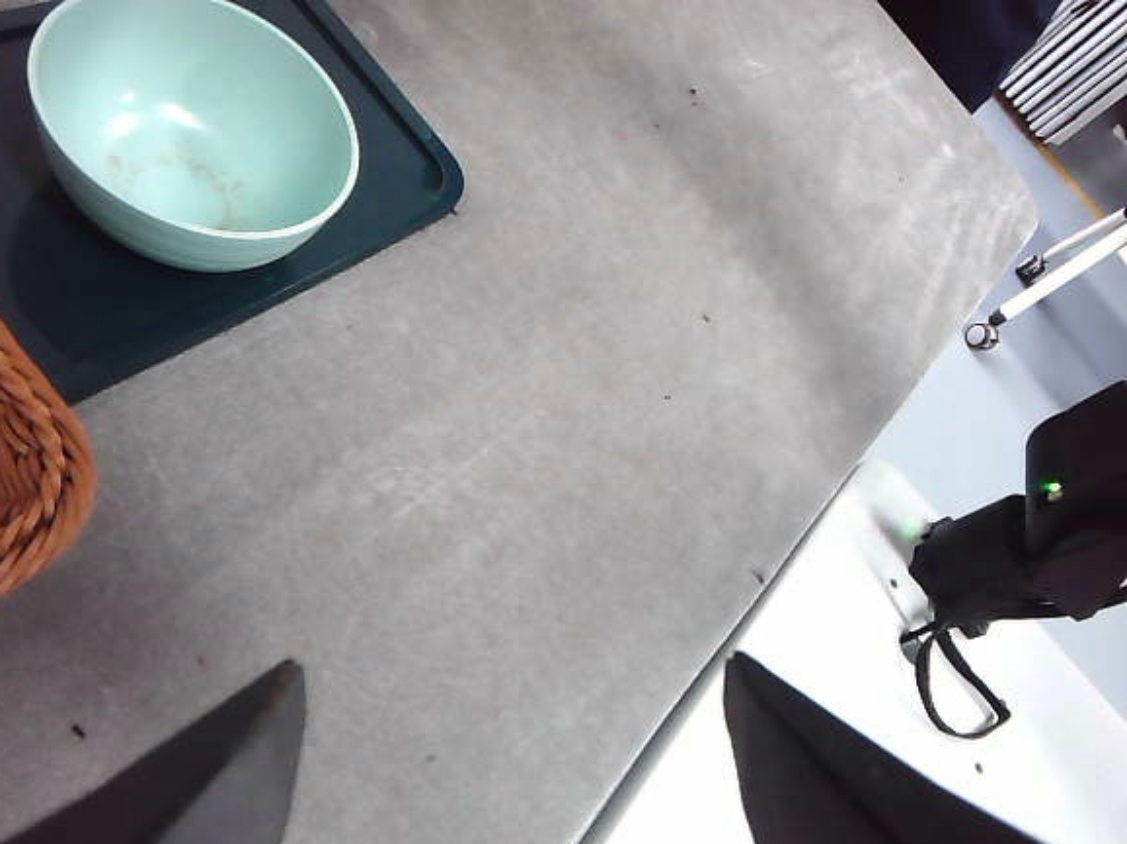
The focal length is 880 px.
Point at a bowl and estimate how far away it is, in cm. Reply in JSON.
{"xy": [197, 135], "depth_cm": 40.0}
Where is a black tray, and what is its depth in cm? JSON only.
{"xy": [94, 310], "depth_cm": 34.3}
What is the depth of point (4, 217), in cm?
34.3
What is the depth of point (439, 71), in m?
0.505
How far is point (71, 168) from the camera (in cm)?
30.6
